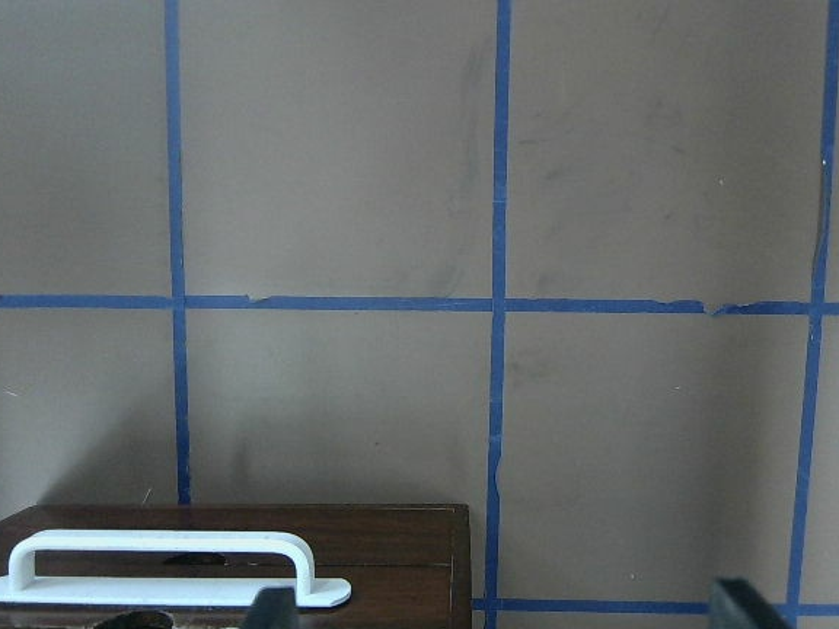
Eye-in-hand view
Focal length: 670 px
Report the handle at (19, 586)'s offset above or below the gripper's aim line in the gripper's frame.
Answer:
Down by 3.7 in.
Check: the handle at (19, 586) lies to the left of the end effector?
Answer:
Yes.
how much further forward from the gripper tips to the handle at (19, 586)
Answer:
8.1 in.
